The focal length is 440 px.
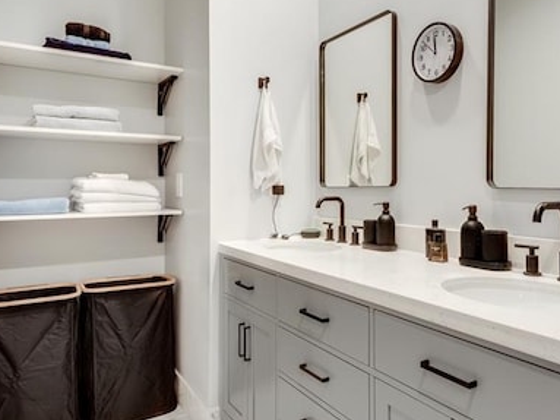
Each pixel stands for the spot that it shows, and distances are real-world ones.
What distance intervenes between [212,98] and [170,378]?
1490mm

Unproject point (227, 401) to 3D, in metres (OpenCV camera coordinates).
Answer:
(-0.24, 0.88, 2.11)

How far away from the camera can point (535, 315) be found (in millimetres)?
956

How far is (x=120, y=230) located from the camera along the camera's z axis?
2670 mm

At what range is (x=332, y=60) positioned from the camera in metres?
2.32

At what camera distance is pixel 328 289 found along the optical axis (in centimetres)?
141

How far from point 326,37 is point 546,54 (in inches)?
50.0

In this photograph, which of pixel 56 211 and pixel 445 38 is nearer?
pixel 445 38

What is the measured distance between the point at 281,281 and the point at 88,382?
4.19 ft

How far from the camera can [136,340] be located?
2363 mm

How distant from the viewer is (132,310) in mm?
2350

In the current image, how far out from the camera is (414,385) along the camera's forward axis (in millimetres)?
1097

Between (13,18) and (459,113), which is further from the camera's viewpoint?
(13,18)

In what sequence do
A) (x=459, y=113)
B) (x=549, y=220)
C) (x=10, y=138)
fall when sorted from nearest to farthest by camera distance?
(x=549, y=220)
(x=459, y=113)
(x=10, y=138)

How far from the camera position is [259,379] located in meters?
1.84

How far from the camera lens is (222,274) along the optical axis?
214 centimetres

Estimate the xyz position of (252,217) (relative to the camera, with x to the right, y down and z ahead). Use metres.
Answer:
(-0.14, 0.03, 2.27)

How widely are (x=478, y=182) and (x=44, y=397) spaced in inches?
84.5

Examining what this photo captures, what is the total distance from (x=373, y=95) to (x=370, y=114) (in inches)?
3.5

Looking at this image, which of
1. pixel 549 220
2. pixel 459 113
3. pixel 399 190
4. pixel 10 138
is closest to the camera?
pixel 549 220

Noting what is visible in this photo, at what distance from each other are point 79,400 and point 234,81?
5.83 ft

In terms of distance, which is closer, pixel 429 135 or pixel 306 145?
pixel 429 135

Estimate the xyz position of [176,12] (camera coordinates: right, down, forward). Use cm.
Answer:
(-59, -113, 256)
